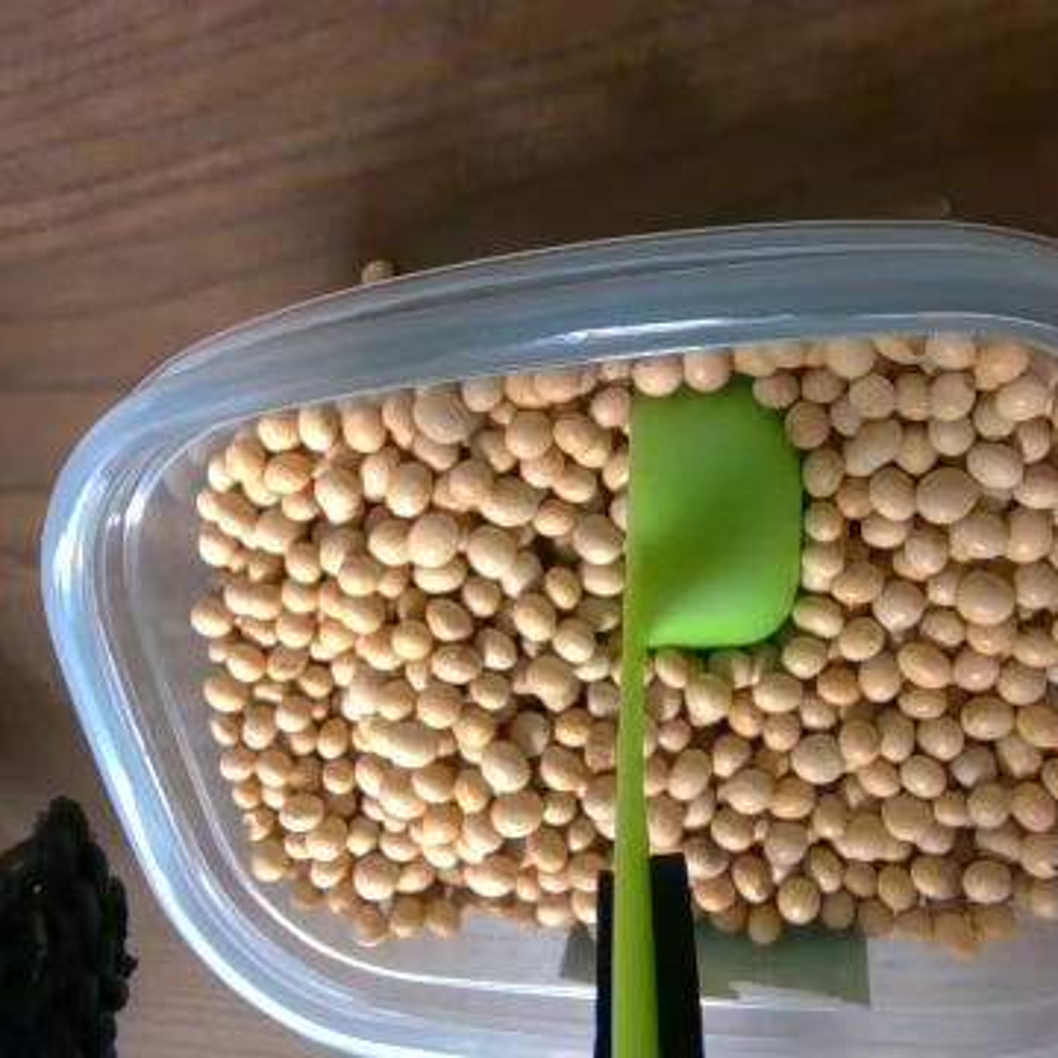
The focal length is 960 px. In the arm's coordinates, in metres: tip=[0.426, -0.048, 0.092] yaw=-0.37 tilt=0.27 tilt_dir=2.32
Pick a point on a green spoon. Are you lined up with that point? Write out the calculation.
Green spoon: at (712, 583)
Spot straight below the gripper: (640, 656)
Offset right in the picture ≈ 0.010 m
Offset up in the picture ≈ 0.013 m
Picture right, in the arm's axes = (cos(yaw), sin(yaw)) = (cos(-0.37), sin(-0.37)) = (0.932, -0.362)
Picture up, in the arm's axes = (-sin(yaw), cos(yaw)) = (0.362, 0.932)
Move = offset right · picture right + offset up · picture up = 0.010 · (0.932, -0.362) + 0.013 · (0.362, 0.932) = (0.014, 0.008) m
New position = tip + move = (0.426, -0.048) + (0.014, 0.008) = (0.440, -0.040) m
Length of the move = √(0.014² + 0.008²) = 0.016 m
Lined up (within 0.02 m)? 0.016 < 0.02, so yes
